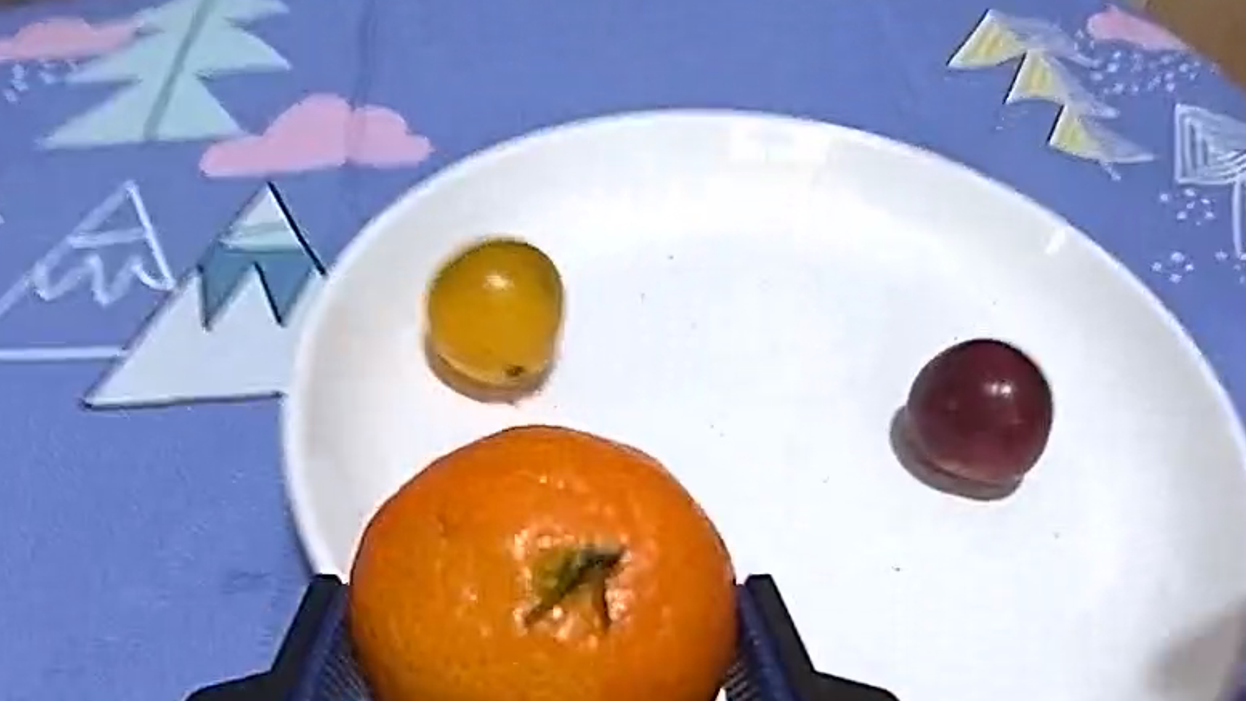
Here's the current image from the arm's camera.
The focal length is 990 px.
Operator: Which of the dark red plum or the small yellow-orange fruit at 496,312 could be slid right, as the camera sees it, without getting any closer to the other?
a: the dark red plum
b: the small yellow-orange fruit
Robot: a
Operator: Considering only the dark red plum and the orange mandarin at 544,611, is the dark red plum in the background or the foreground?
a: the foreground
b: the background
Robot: b
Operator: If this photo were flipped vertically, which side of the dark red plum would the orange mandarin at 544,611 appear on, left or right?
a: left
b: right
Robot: a
